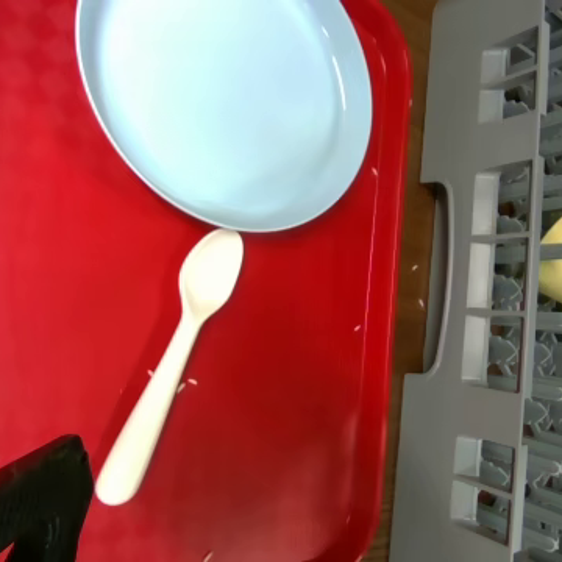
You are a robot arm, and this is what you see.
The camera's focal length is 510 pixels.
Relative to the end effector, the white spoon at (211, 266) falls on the left.
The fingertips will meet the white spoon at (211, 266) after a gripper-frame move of 0.074 m to the left, 0.048 m down and 0.195 m forward.
